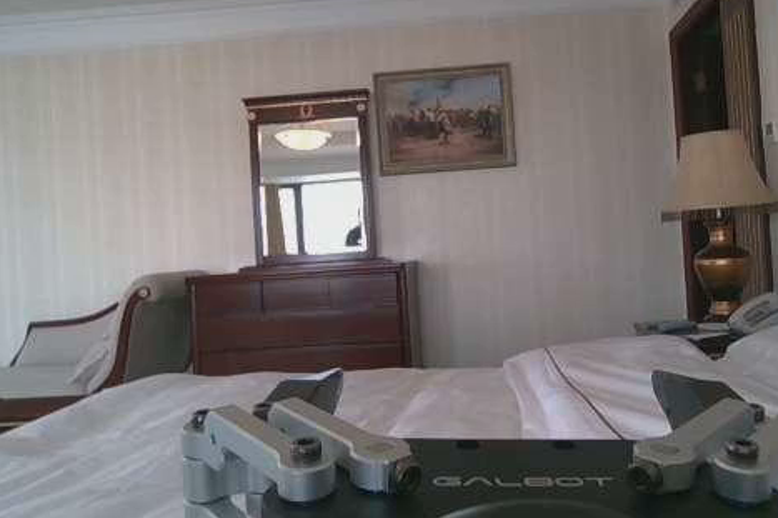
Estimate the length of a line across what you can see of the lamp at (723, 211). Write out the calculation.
True size ~ 56.8 cm
Endpoints: (694, 134), (748, 277)
Apparent size = sqrt((748 - 694)**2 + (277 - 134)**2) = 153 px
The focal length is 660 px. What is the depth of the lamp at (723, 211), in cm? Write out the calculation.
Distance from the camera = focal length * true size / apparent size = 660 * 56.8 / 153 = 245.0 cm
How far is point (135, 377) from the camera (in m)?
3.159
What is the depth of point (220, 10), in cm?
381.6
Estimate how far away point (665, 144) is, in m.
3.736
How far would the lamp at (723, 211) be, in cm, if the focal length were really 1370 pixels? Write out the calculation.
Distance from the camera = focal length * true size / apparent size = 1370 * 56.8 / 153 = 508.6 cm
